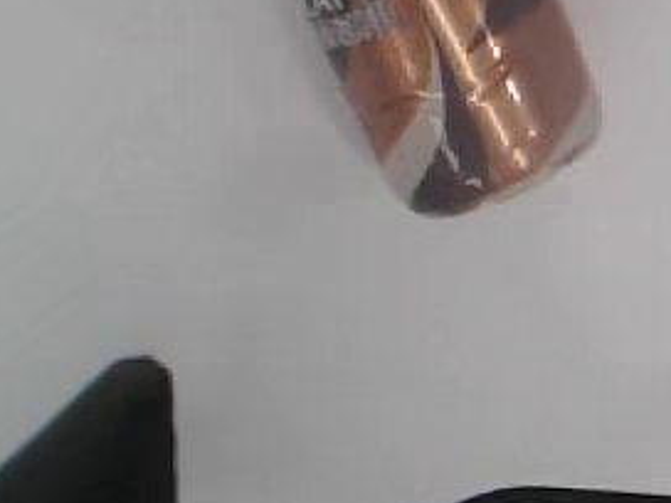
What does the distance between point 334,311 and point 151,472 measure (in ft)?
0.78

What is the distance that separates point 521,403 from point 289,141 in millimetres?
107

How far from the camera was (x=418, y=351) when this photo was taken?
35.7 centimetres

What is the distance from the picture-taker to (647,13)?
332mm

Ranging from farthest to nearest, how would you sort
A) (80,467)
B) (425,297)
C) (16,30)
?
(425,297) > (16,30) > (80,467)

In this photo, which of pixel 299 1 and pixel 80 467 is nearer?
pixel 80 467

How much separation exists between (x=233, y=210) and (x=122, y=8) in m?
0.06

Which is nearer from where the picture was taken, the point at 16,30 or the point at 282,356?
the point at 16,30

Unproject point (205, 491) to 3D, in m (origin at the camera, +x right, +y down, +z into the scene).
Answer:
(-0.037, 0.068, 0.363)

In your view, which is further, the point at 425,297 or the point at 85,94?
the point at 425,297

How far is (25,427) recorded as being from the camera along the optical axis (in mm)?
351

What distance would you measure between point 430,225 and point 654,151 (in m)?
0.07

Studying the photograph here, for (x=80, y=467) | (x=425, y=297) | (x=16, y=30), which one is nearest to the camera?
(x=80, y=467)

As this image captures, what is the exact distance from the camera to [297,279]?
1.133ft

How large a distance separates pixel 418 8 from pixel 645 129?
4.13 inches

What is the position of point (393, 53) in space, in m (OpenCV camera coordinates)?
(0.013, -0.045, 0.273)

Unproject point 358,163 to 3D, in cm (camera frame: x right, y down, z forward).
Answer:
(0.6, -2.4, 33.6)

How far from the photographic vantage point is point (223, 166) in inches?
13.09

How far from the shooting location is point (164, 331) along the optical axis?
1.135 ft

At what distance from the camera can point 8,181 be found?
1.075 feet

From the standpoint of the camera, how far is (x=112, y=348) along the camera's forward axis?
34.6 centimetres

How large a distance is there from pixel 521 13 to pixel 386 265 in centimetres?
9.8

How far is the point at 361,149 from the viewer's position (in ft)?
1.10
